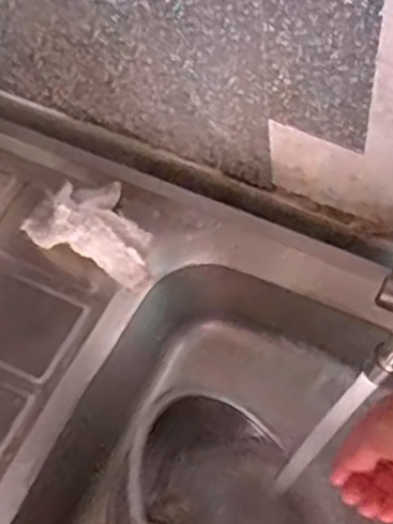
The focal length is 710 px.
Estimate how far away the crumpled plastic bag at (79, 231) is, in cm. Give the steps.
Edge pixels: (24, 219), (147, 279)
Real size ≈ 13.8 cm
Apparent size = sqrt((147 - 24)^2 + (279 - 219)^2) = 137 px
Depth = focal length * real size / apparent size = 710 * 13.8 / 137 = 71.5 cm
